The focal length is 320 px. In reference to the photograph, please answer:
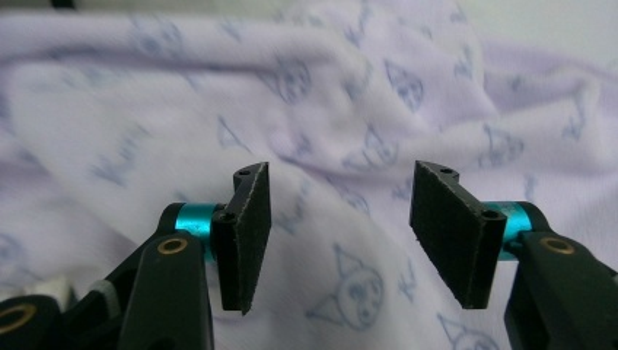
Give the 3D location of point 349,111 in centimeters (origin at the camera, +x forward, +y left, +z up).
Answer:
(17.3, -2.2, 3.4)

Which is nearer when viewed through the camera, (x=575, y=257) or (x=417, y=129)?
(x=575, y=257)

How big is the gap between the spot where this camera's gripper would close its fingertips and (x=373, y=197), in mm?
50

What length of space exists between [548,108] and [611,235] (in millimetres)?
76

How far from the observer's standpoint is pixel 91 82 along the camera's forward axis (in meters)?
0.168

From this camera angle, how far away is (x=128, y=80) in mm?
170

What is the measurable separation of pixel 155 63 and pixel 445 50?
17.7 centimetres

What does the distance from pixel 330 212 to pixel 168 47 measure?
12.5cm

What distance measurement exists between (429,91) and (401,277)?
110 millimetres

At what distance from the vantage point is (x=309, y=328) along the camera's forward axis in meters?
0.138

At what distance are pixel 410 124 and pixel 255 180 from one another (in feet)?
0.366

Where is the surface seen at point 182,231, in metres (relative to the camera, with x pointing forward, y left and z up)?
(0.072, 0.029, -0.013)

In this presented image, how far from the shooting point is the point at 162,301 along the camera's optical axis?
0.051m

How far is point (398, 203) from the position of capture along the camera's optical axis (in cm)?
15.4

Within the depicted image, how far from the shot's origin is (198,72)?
17.6 cm

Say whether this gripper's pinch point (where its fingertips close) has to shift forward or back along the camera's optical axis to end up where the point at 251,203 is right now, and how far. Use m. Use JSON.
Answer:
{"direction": "back", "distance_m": 0.032}

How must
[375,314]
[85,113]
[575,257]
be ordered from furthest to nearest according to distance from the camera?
[85,113]
[375,314]
[575,257]

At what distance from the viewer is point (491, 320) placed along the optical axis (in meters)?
0.115

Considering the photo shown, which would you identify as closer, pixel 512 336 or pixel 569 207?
pixel 512 336

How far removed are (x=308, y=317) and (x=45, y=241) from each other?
0.118m

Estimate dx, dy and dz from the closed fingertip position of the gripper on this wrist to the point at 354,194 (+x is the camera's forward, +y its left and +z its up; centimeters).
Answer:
(4.5, -1.4, -0.3)

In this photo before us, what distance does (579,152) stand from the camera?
16.4 cm

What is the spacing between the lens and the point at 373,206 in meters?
0.153

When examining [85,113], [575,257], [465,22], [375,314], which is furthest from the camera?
[465,22]

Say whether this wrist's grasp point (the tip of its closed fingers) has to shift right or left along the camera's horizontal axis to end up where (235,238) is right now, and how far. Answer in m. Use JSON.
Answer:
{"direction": "left", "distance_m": 0.025}

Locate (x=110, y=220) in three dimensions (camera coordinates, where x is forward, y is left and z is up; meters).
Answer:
(0.137, 0.086, -0.020)
